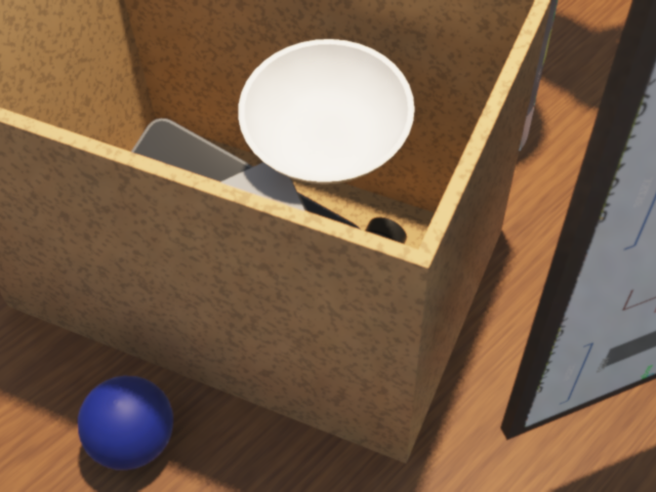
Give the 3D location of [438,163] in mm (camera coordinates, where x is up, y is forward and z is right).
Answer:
(58, 629, 78)

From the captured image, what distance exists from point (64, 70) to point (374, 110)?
21.2cm

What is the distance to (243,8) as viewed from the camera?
23.32 inches

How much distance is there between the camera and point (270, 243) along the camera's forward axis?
0.424 m

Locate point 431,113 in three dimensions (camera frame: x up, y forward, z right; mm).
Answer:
(88, 593, 69)

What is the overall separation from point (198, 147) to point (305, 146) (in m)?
0.085

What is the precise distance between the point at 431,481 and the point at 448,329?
0.320 ft

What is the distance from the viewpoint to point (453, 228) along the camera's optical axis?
1.372ft

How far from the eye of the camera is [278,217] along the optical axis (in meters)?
0.404

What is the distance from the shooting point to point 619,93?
0.886 feet

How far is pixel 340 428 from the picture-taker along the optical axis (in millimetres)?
563

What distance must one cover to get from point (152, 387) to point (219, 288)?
10.4 cm

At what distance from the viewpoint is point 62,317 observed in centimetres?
61.3

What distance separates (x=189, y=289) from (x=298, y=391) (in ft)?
0.323

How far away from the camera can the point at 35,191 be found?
0.484 m

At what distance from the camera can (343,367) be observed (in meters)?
0.494

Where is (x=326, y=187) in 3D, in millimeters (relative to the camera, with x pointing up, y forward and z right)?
(46, 692, -1)

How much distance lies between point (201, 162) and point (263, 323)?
0.138 meters
